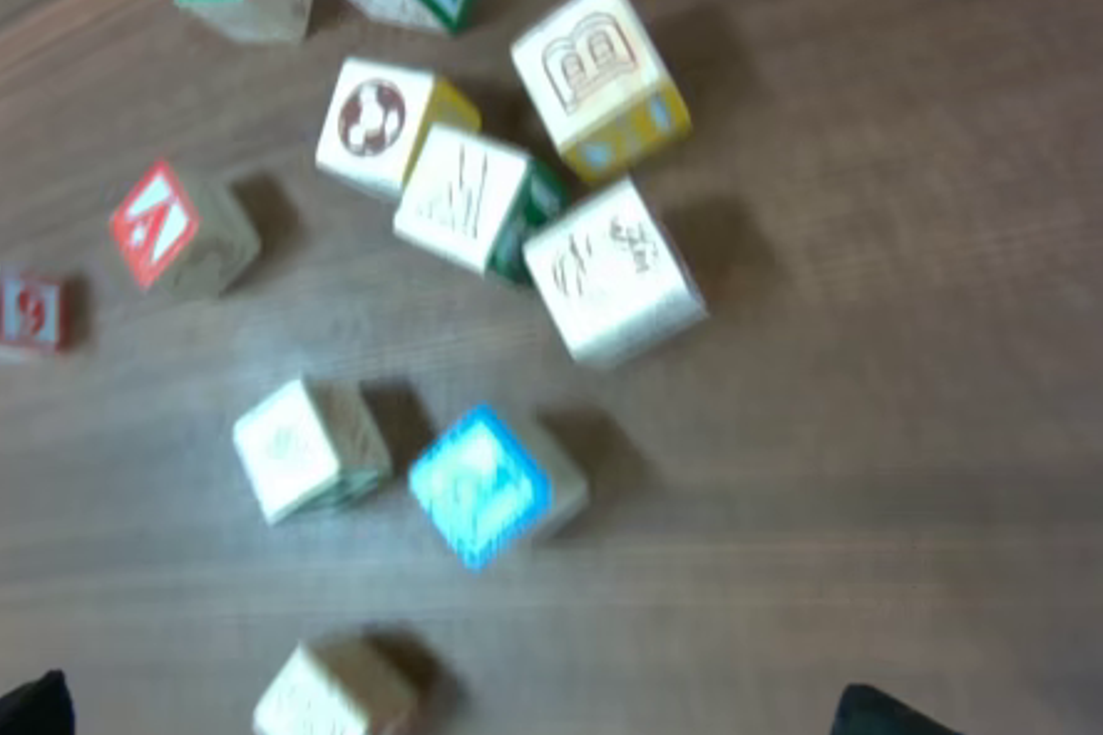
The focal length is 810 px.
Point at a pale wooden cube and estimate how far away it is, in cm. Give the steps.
Pixel: (393, 103)
Opposite edges: (375, 195), (420, 71)
Apparent span = √((420 - 375)² + (195 - 71)²) = 132 px
Physical span ≈ 3.5 cm
Distance from the camera = focal length · physical span / apparent span = 810 · 3.5 / 132 = 21.5 cm
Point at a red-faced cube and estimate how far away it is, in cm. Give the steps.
Pixel: (1, 304)
Opposite edges: (4, 269), (4, 358)
Apparent span = 358 - 269 = 89 px
Physical span ≈ 3.4 cm
Distance from the camera = focal length · physical span / apparent span = 810 · 3.4 / 89 = 30.9 cm
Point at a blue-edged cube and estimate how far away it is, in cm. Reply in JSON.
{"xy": [498, 482], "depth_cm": 19.9}
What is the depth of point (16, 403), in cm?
33.1
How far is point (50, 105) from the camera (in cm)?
33.0
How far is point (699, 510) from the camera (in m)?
0.207
